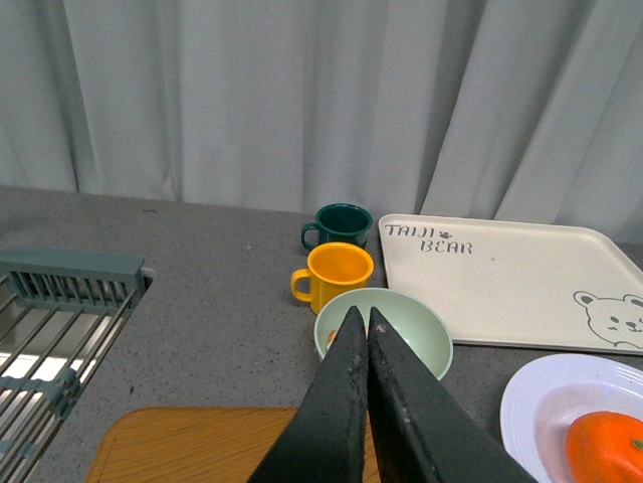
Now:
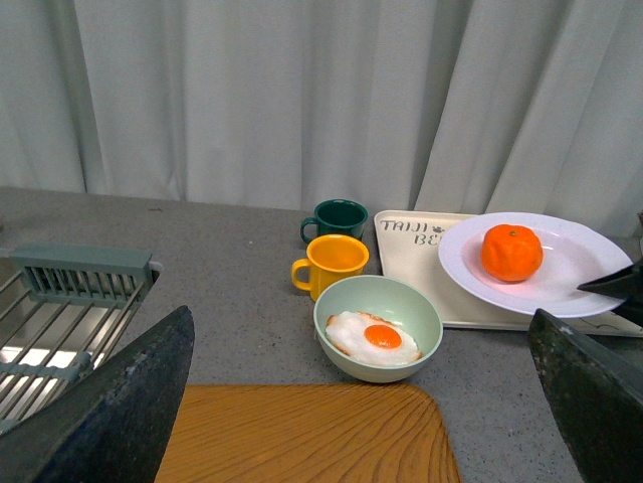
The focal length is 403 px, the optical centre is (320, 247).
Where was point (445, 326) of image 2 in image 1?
[455, 343]
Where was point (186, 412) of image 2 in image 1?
[175, 439]
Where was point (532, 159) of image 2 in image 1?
[547, 162]
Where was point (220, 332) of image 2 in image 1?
[214, 347]
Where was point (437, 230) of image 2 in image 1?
[444, 236]
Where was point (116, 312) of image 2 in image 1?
[107, 319]
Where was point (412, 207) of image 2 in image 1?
[418, 211]
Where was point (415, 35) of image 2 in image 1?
[425, 29]
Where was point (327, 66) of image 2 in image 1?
[330, 62]
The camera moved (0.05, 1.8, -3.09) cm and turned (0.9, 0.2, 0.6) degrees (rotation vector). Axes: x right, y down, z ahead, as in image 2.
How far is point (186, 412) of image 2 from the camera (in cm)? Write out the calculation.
In image 1: (175, 439)
Lens distortion: small
Without the rotation = (175, 439) rotated by (-0.9, -0.2, -0.6) degrees = (174, 449)
Disparity in y = 449 − 412 = 37 px
Pixels from centre = 449 − 247 = 202 px
Depth = (focal length × move down − pixels from centre × move ahead) ÷ disparity = (403 × 1.8 − 202 × (-3.09)) ÷ 37 = (725.4 − (-624.18)) ÷ 37 = 1349.58 ÷ 37 = 36.5 cm
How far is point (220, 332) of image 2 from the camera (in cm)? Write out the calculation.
In image 1: (214, 347)
Lens distortion: small
Without the rotation = (214, 347) rotated by (-0.9, -0.2, -0.6) degrees = (213, 355)
Disparity in y = 355 − 332 = 23 px
Pixels from centre = 355 − 247 = 108 px
Depth = (focal length × move down − pixels from centre × move ahead) ÷ disparity = (403 × 1.8 − 108 × (-3.09)) ÷ 23 = (725.4 − (-333.72)) ÷ 23 = 1059.12 ÷ 23 = 46.0 cm
